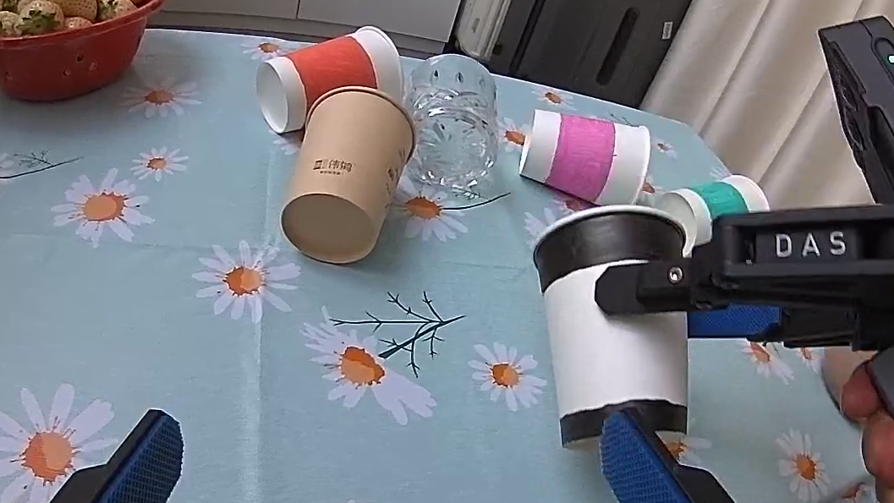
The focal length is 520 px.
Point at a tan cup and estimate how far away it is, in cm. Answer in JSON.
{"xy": [361, 137], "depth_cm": 27.7}
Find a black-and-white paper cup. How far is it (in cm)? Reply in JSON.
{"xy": [611, 362], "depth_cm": 18.2}
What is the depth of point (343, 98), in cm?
29.6
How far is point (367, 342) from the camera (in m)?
0.259
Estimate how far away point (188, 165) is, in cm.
32.0
